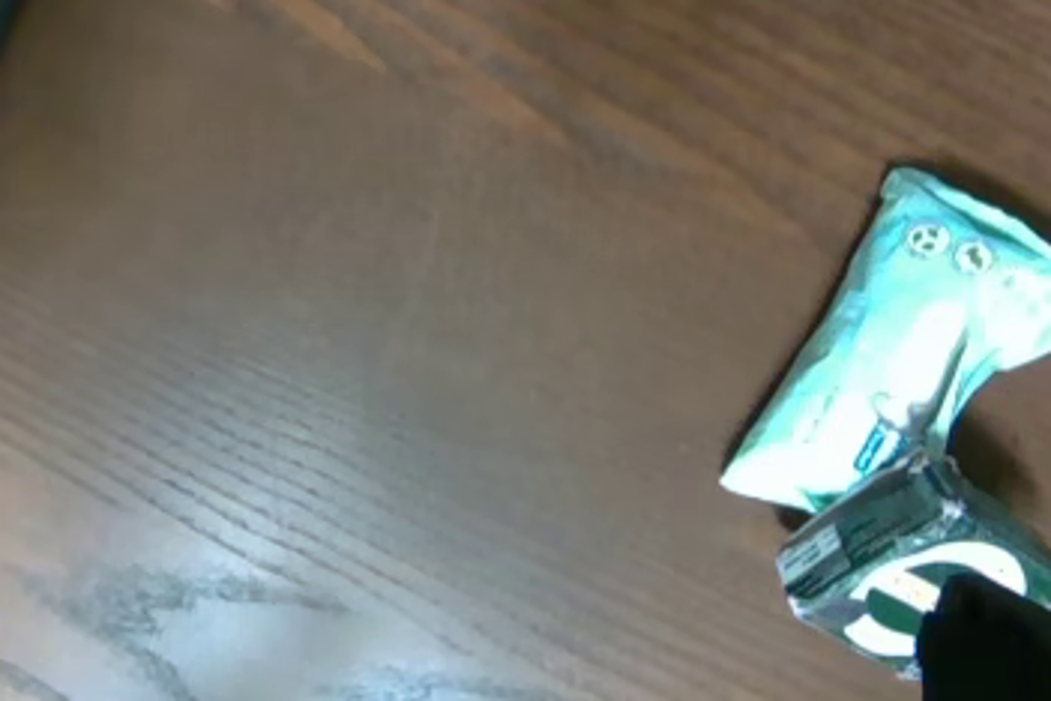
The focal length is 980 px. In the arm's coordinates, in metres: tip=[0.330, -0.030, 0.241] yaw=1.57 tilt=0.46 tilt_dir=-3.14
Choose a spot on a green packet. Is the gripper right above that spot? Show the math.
Green packet: pixel (917, 528)
Going straight down, the gripper lands at: (437, 390)
Error right in the image ≈ 0.144 m
Error up in the image ≈ -0.035 m
Image right, in the arm's axes = (cos(yaw), sin(yaw)) = (cos(1.57), sin(1.57)) = (0.001, 1.000)
Image up, in the arm's axes = (-sin(yaw), cos(yaw)) = (-1.000, 0.001)
Move = error right · image right + error up · image up = 0.144 · (0.001, 1.000) + (-0.035) · (-1.000, 0.001) = (0.035, 0.144) m
New position = tip + move = (0.330, -0.030) + (0.035, 0.144) = (0.365, 0.114) m
Length of the move = √(0.035² + 0.144²) = 0.148 m
Lined up (within 0.02 m)? 0.148 ≥ 0.02, so no
